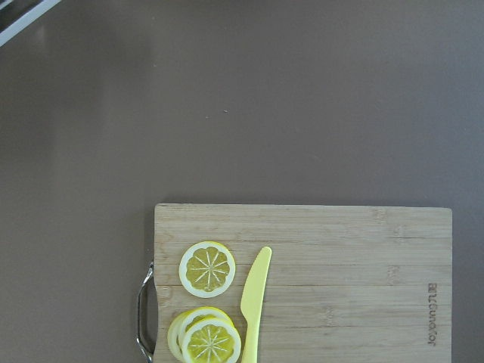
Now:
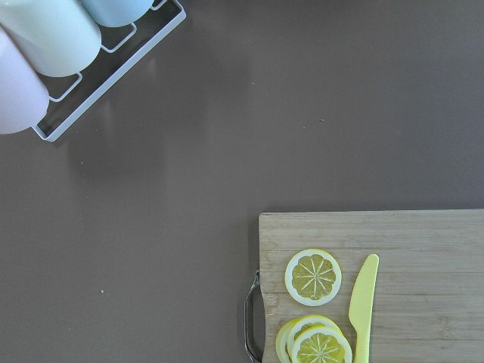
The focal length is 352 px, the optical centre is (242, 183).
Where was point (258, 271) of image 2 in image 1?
[152, 263]
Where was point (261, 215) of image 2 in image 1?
[157, 206]
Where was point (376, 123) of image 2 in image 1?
[278, 117]
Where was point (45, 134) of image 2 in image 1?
out of view
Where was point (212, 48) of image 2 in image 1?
[112, 23]
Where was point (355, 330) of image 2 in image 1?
[246, 320]
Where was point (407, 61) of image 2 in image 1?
[312, 57]
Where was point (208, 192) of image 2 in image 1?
[102, 180]
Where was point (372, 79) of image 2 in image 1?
[277, 73]
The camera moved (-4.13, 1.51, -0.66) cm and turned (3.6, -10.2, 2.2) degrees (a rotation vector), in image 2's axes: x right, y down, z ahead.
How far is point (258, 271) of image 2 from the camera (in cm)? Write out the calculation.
In image 1: (152, 263)
Lens distortion: small
Corrected for the turn = (152, 263) rotated by (-3.6, 10.2, -2.2) degrees = (219, 286)
Parallax in x = 219 − 258 = -39 px
Pixels from centre = 219 − 242 = -23 px
Depth = (focal length × move right − pixels from centre × move ahead) ÷ parallax = (352 × (-4.13) − (-23) × (-0.66)) ÷ (-39) = (-1453.76 − 15.18) ÷ (-39) = -1468.94 ÷ (-39) = 37.7 cm
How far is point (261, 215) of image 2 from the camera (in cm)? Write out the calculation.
In image 1: (157, 206)
Lens distortion: small
Corrected for the turn = (157, 206) rotated by (-3.6, 10.2, -2.2) degrees = (222, 229)
Parallax in x = 222 − 261 = -39 px
Pixels from centre = 222 − 242 = -20 px
Depth = (focal length × move right − pixels from centre × move ahead) ÷ parallax = (352 × (-4.13) − (-20) × (-0.66)) ÷ (-39) = (-1453.76 − 13.2) ÷ (-39) = -1466.96 ÷ (-39) = 37.6 cm
